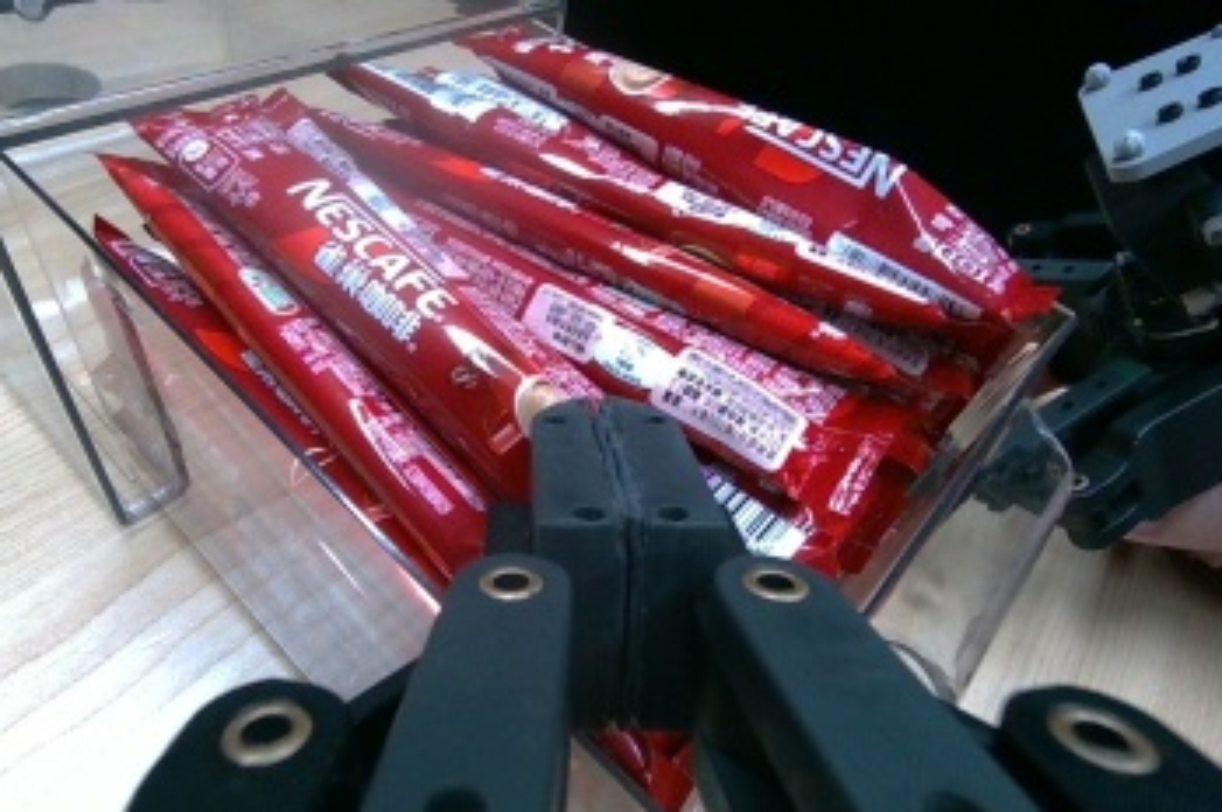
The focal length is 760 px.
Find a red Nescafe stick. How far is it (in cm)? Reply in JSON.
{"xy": [425, 488], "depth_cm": 9.7}
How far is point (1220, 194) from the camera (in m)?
0.173
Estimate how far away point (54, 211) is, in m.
0.133
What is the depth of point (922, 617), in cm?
21.7
